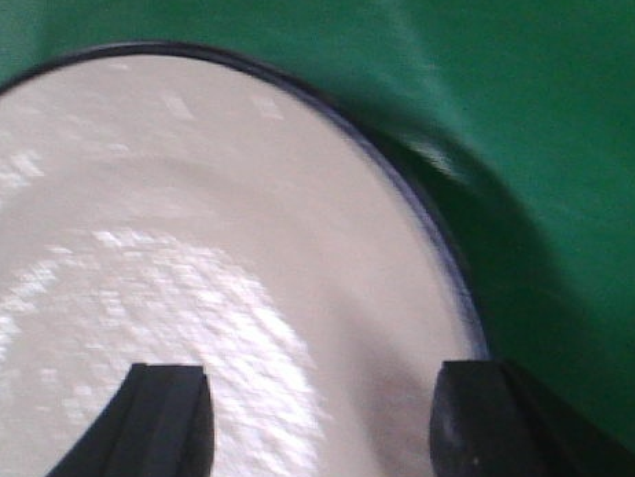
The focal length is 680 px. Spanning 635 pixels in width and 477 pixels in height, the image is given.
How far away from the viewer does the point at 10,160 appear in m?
0.212

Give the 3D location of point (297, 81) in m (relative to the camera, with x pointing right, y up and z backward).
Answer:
(-0.005, 0.040, -0.171)

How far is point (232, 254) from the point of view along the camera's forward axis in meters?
0.196

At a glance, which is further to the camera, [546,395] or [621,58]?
[621,58]

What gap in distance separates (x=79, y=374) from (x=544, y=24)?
0.178 metres

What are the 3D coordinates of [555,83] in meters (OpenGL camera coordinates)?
(0.069, 0.045, -0.196)

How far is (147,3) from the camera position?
25.7cm

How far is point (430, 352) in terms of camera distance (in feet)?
0.492

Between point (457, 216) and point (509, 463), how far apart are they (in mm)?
119

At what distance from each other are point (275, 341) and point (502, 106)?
9.5 centimetres

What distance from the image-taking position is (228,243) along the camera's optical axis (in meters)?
0.196

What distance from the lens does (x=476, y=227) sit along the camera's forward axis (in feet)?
0.635

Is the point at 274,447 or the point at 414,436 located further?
the point at 274,447

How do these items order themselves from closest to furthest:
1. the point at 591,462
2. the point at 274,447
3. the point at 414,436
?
1. the point at 591,462
2. the point at 414,436
3. the point at 274,447

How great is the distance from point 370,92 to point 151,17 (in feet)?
0.312

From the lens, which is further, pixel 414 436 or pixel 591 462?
pixel 414 436

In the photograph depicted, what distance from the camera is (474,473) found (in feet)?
0.274

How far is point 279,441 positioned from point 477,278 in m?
0.070

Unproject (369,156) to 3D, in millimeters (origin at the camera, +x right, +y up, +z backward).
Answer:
(12, 19, -156)

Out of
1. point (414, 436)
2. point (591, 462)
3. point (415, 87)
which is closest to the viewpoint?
point (591, 462)

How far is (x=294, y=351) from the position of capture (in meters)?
0.183

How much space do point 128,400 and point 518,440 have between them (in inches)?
2.05

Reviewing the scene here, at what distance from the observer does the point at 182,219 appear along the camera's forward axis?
0.205 m
